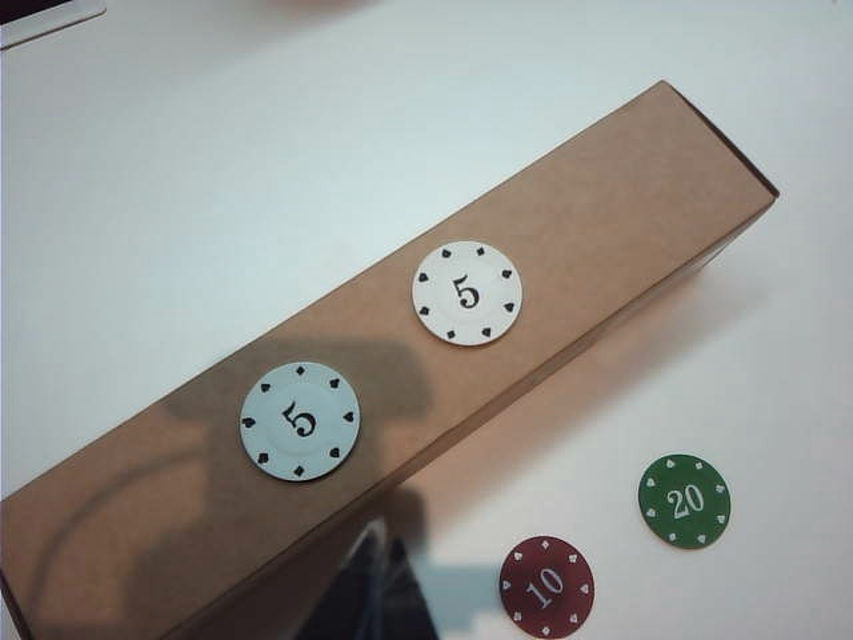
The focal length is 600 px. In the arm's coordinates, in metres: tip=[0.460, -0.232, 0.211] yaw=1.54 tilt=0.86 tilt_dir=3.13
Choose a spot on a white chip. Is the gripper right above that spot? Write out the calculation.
White chip: at (300, 419)
Where the gripper would land: (421, 553)
Error right in the image ≈ -0.038 m
Error up in the image ≈ 0.041 m
Image right, in the arm's axes = (cos(yaw), sin(yaw)) = (cos(1.54), sin(1.54)) = (0.031, 1.000)
Image up, in the arm's axes = (-sin(yaw), cos(yaw)) = (-1.000, 0.031)
Move = error right · image right + error up · image up = -0.038 · (0.031, 1.000) + 0.041 · (-1.000, 0.031) = (-0.042, -0.037) m
Goal = tip + move = (0.460, -0.232) + (-0.042, -0.037) = (0.418, -0.269) m
Length of the move = √((-0.042)² + (-0.037)²) = 0.056 m
Lined up (within 0.02 m)? 0.056 ≥ 0.02, so no
